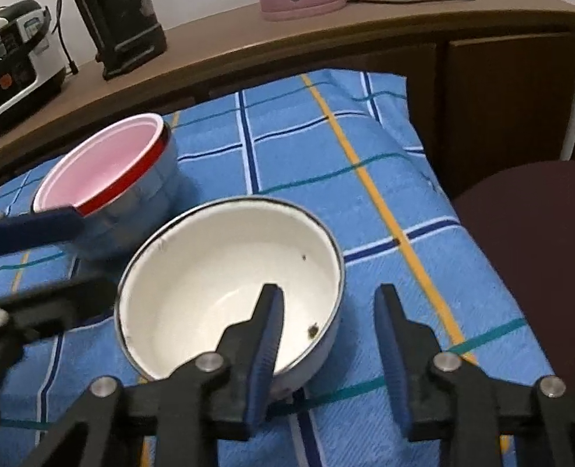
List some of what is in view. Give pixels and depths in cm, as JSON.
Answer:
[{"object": "blue checked cloth", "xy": [278, 156], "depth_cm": 29.0}, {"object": "white enamel bowl", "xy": [231, 271], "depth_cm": 19.2}, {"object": "red-rimmed bowl", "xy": [132, 179], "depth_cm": 19.7}]

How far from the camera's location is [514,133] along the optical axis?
54.4cm

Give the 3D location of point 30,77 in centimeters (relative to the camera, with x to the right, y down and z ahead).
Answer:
(-44.3, -24.5, 44.2)

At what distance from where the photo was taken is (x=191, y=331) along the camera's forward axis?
6.83 inches

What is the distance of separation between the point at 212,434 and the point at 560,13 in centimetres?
70.6

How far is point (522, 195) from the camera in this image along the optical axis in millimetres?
381

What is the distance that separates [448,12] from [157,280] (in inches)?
19.26

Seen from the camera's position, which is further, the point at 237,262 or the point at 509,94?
the point at 509,94

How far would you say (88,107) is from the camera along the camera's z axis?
1.333 feet

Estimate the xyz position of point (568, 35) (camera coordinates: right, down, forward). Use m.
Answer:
(0.497, -0.350, 0.414)

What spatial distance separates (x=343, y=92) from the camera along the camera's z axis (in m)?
0.358

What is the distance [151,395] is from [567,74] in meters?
0.770

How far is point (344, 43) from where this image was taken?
40.9cm

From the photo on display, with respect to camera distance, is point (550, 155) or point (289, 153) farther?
point (550, 155)

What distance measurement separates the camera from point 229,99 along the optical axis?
1.299ft

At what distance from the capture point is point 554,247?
0.313 m

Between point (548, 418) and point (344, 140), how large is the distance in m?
0.261

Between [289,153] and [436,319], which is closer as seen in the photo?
[436,319]
